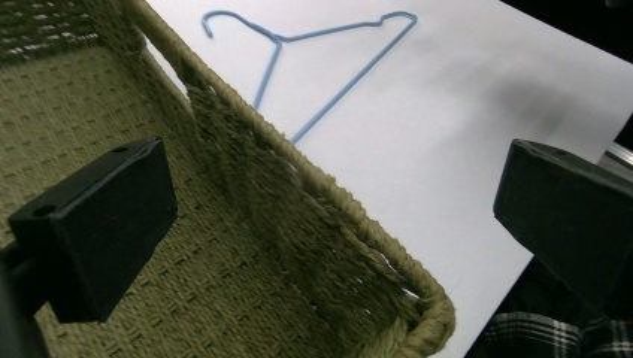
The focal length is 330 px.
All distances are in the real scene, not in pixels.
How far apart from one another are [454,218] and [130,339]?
0.776 ft

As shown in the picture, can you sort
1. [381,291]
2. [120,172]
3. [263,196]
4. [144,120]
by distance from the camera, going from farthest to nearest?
[144,120] → [263,196] → [381,291] → [120,172]

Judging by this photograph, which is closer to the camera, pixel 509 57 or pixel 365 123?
pixel 365 123

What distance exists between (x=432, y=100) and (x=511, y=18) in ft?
1.055

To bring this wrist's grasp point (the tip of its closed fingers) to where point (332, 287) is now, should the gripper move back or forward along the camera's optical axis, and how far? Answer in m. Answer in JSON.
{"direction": "forward", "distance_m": 0.041}

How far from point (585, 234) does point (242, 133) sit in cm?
11.9

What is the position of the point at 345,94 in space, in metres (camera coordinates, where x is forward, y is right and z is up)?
(0.340, 0.030, 0.089)

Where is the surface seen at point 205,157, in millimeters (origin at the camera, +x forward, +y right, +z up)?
(227, -78, 15)

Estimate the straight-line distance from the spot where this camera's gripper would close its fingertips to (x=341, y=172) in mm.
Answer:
165

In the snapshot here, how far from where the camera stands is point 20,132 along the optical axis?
244 mm

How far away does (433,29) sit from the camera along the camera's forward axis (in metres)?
0.470

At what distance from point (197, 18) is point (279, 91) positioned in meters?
0.159

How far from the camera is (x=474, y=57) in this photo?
0.437m

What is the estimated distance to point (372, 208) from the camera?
25.4 centimetres

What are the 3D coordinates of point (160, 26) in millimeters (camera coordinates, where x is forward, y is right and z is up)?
(158, -77, 75)

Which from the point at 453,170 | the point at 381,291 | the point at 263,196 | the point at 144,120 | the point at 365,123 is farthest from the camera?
the point at 365,123

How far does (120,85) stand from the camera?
29.0 centimetres

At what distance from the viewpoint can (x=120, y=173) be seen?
6.6cm

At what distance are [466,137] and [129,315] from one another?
12.62 inches

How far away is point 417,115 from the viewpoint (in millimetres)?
339

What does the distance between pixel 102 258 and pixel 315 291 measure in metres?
0.128

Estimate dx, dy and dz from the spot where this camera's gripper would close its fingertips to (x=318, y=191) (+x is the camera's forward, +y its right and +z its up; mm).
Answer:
(5, -4, -9)

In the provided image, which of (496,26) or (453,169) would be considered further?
(496,26)

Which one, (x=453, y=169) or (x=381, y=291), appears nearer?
(x=381, y=291)

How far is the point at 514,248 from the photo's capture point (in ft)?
0.833

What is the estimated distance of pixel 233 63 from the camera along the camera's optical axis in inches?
13.47

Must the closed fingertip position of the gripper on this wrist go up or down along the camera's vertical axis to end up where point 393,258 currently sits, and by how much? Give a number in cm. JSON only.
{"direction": "down", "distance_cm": 2.8}
